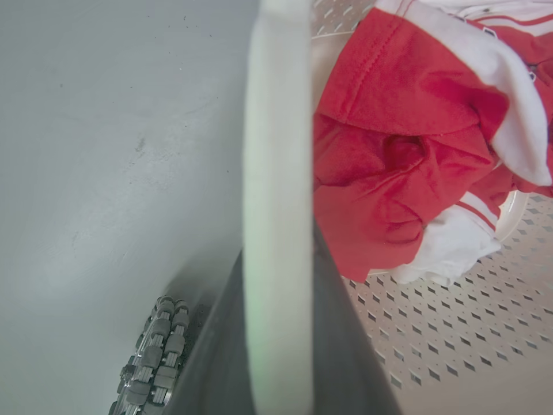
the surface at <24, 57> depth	14 inches
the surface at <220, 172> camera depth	16 inches
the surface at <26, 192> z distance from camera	15 inches
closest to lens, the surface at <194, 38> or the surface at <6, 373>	the surface at <194, 38>
